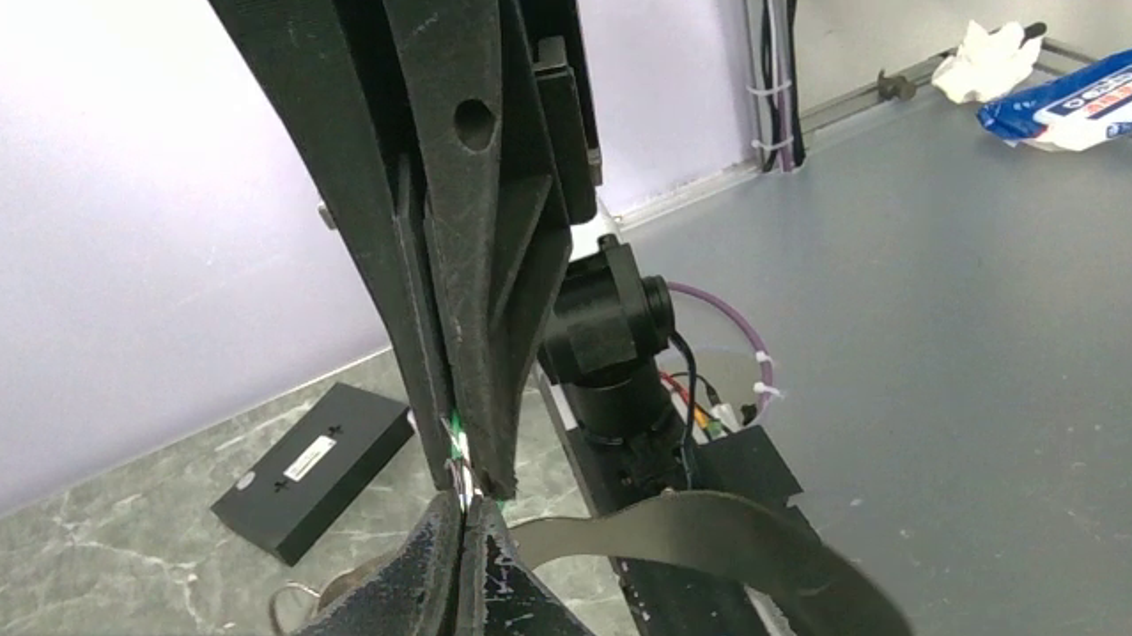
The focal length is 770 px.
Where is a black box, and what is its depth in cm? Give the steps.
Location: (286, 500)
Edges: (248, 540), (388, 399)
Apparent size = √((388 - 248)² + (540 - 399)²) = 199 px
Physical size ≈ 16.0 cm
Depth = focal length × physical size / apparent size = 770 × 16.0 / 199 = 61.9 cm
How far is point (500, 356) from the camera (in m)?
0.176
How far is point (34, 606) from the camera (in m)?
0.662
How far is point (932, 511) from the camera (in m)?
0.436
